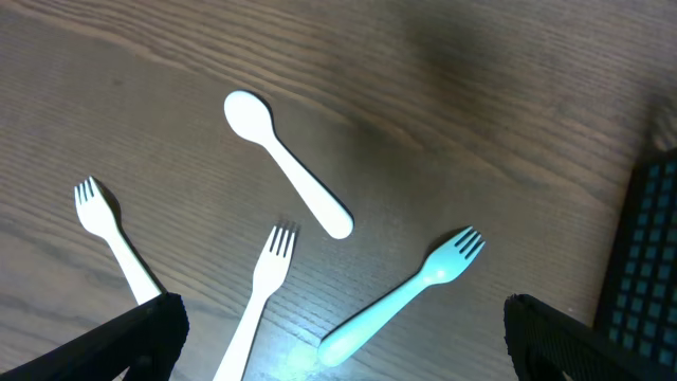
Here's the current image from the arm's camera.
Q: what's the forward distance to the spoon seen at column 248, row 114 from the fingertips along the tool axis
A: 22.4cm
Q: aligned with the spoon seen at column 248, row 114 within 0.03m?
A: no
